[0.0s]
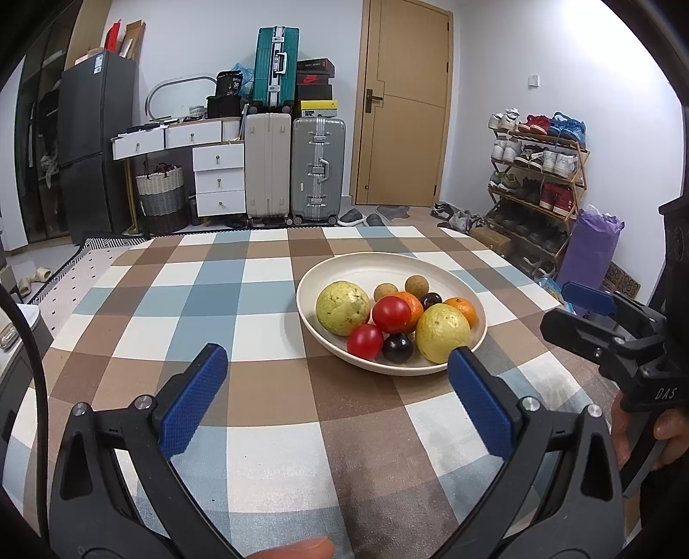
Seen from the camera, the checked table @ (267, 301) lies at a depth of 286 mm.
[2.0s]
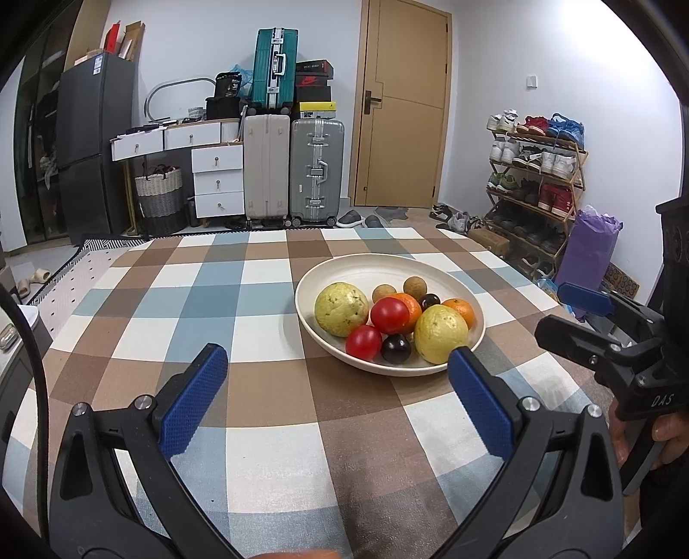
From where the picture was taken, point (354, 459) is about 139 mm away.
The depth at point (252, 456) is 134 mm.
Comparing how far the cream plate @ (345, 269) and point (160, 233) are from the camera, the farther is point (160, 233).
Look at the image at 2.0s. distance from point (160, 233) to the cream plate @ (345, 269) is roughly 1739 mm
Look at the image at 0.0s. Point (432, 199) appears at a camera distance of 2518 mm.
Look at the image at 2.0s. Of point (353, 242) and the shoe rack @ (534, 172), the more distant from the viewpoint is the shoe rack @ (534, 172).
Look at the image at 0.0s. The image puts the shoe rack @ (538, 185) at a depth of 1223 mm.
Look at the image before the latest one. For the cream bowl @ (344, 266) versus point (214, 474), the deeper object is the cream bowl @ (344, 266).
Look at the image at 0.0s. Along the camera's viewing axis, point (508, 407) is 61 mm out.
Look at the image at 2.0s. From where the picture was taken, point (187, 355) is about 204 mm away.
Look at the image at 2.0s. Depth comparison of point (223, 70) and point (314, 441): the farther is point (223, 70).
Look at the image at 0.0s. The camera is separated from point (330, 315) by 215 mm.
